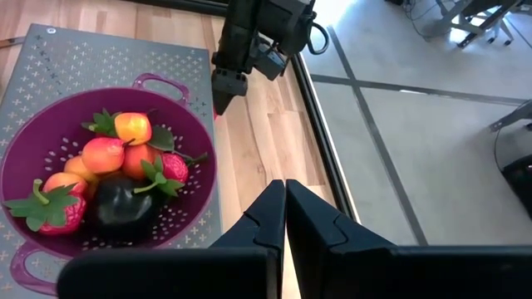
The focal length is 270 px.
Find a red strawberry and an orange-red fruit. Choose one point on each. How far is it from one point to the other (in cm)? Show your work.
Red strawberry: at (174, 165), depth ≈ 22.3 cm
Orange-red fruit: at (102, 154), depth ≈ 22.0 cm
Difference across the image ≈ 5.9 cm
Depth difference = 22.3 - 22.0 = 0.3 cm
Total distance = √(difference across the image² + depth difference²) = √(5.9² + 0.3²) = 5.9 cm
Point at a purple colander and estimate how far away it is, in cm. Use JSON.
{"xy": [51, 139], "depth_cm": 22.4}
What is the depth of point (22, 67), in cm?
29.4
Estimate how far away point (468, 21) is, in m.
3.053
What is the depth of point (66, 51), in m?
0.323
